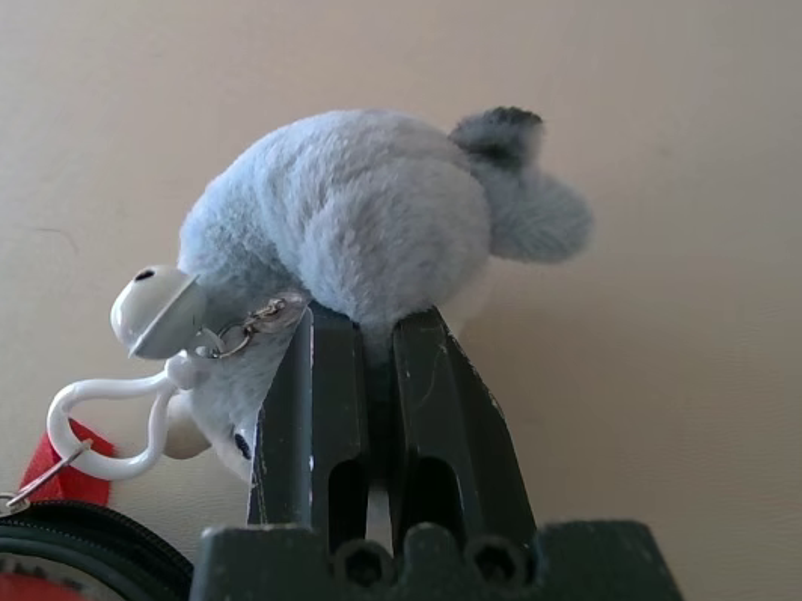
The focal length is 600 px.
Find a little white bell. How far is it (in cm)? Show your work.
Position in the image: (160, 311)
Opposite edges: (119, 340), (197, 286)
Apparent size = √((197 − 119)² + (340 − 286)²) = 95 px
Actual size ≈ 2.0 cm
Depth = focal length × actual size / apparent size = 600 × 2.0 / 95 = 12.6 cm
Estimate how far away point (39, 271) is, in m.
0.23
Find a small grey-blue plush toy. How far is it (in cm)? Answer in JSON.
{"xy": [371, 213], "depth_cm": 11.6}
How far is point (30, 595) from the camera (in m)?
0.13
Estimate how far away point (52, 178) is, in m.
0.26
